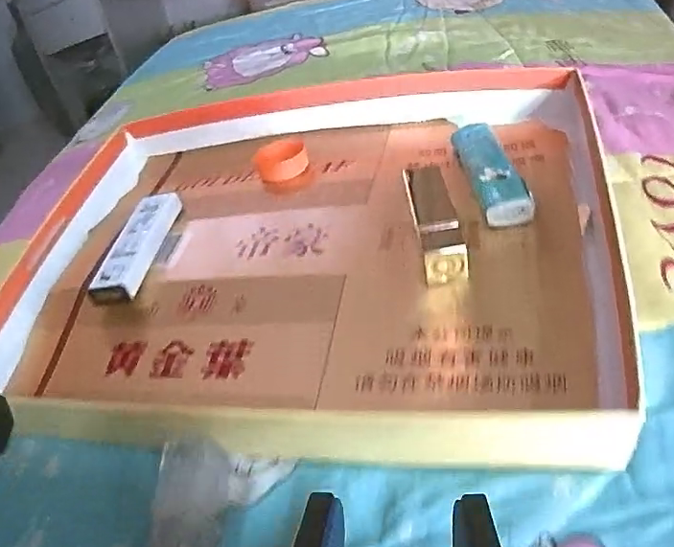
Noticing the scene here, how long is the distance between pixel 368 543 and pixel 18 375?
212 mm

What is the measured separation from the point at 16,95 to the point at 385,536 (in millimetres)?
2929

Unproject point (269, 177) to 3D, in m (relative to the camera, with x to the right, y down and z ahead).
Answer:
(-0.038, -0.055, 0.332)

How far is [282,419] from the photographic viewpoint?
0.584 ft

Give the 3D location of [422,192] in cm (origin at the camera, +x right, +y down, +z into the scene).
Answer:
(3.7, -3.6, 25.9)

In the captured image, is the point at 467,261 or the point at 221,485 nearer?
the point at 221,485

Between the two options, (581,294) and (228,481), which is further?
(581,294)

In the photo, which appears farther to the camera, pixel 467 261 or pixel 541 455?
pixel 467 261

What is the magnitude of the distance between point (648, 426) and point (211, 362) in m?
0.174

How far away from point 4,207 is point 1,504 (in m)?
2.163

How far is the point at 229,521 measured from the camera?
19.0 cm

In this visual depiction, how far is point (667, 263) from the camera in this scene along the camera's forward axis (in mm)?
222

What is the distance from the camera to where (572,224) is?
25.0 cm

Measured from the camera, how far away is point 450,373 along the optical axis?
0.695ft

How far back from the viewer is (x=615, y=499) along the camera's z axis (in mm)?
160

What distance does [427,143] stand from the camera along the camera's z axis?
329mm

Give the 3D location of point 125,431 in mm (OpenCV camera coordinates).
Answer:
(-83, 58, 213)

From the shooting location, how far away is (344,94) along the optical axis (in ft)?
1.131

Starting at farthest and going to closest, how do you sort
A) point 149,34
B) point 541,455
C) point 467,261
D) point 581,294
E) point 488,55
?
point 149,34
point 488,55
point 467,261
point 581,294
point 541,455

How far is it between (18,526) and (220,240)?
16.9 centimetres

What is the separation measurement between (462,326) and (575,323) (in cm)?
4.4

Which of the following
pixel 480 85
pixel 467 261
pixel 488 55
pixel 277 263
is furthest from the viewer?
pixel 488 55

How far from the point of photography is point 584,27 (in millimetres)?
433
